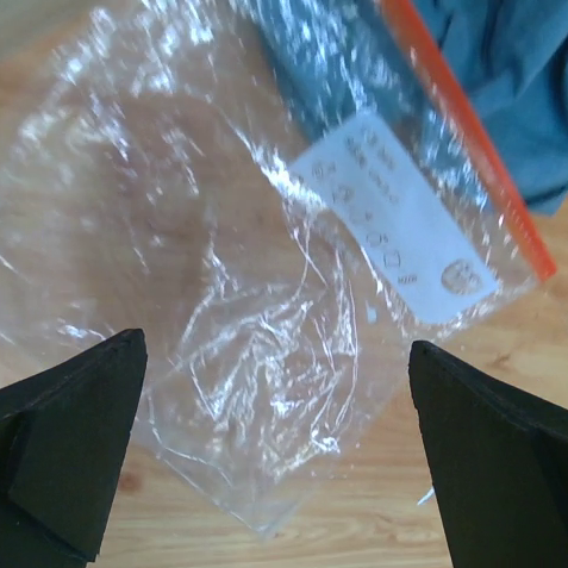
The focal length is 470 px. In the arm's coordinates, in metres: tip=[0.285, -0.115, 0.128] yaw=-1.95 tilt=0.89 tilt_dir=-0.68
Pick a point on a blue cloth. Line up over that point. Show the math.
Blue cloth: at (554, 74)
Where the gripper would land: (206, 314)
Offset right in the picture ~ 0.176 m
Offset up in the picture ~ 0.137 m
Picture right, in the arm's axes = (cos(yaw), sin(yaw)) = (cos(-1.95), sin(-1.95)) = (-0.370, -0.929)
Picture up, in the arm's axes = (-sin(yaw), cos(yaw)) = (0.929, -0.370)
Move = offset right * picture right + offset up * picture up = 0.176 * (-0.370, -0.929) + 0.137 * (0.929, -0.370) = (0.062, -0.214) m
Goal = tip + move = (0.285, -0.115) + (0.062, -0.214) = (0.347, -0.329) m
Distance to move = sqrt(0.062**2 + (-0.214)**2) = 0.223 m
Lined up already (within 0.02 m)? 0.223 >= 0.02, so no
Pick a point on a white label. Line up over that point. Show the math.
White label: at (359, 167)
Where the gripper would land: (206, 314)
Offset right in the picture ~ 0.080 m
Offset up in the picture ~ 0.085 m
Picture right, in the arm's axes = (cos(yaw), sin(yaw)) = (cos(-1.95), sin(-1.95)) = (-0.370, -0.929)
Picture up, in the arm's axes = (-sin(yaw), cos(yaw)) = (0.929, -0.370)
Move = offset right * picture right + offset up * picture up = 0.080 * (-0.370, -0.929) + 0.085 * (0.929, -0.370) = (0.049, -0.106) m
Goal = tip + move = (0.285, -0.115) + (0.049, -0.106) = (0.334, -0.221) m
Distance to move = sqrt(0.049**2 + (-0.106)**2) = 0.117 m
Lined up already (within 0.02 m)? 0.117 >= 0.02, so no
